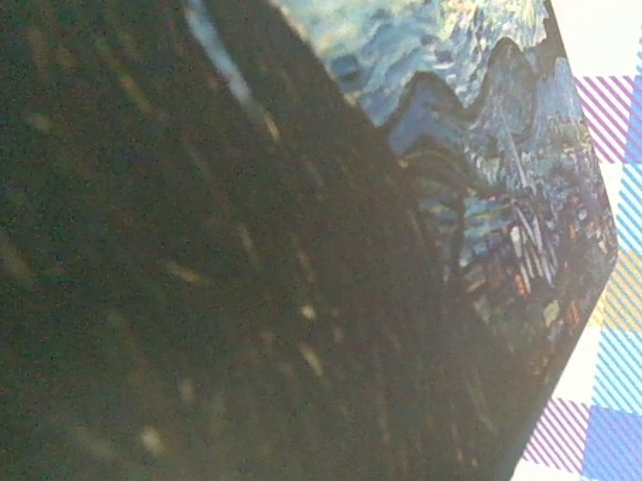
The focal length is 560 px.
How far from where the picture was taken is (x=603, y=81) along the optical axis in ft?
1.85

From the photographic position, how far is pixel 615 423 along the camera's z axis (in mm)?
572

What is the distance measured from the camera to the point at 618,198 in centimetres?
56.2

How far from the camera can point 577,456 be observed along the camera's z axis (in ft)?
1.96

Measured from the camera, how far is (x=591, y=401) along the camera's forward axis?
0.58 metres

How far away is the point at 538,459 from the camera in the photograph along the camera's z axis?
0.62 m

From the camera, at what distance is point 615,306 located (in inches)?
22.33

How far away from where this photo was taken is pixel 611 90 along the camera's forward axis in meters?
0.56

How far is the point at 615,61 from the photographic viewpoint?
21.87 inches
